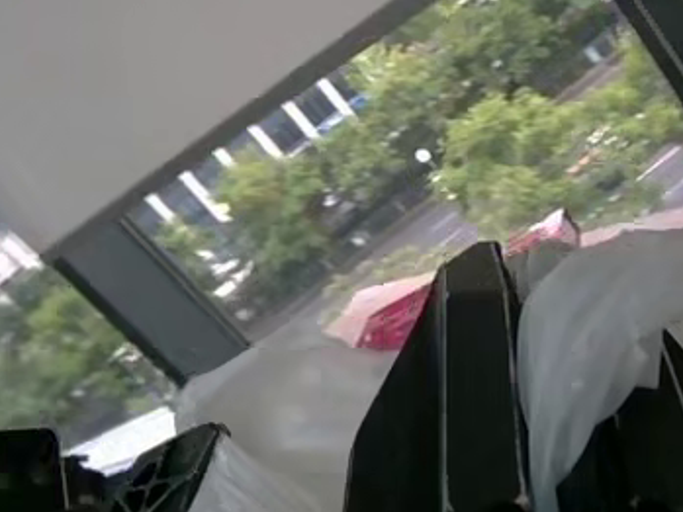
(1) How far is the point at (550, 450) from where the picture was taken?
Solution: Looks like 6.5 cm.
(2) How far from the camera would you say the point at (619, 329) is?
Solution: 6.9 cm from the camera.
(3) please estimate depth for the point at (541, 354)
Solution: 6.9 cm or so.
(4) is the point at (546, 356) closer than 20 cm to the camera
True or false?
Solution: true
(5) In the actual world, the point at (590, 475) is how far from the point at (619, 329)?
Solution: 1.3 cm or so.
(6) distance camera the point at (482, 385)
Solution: It's 6.5 cm away.
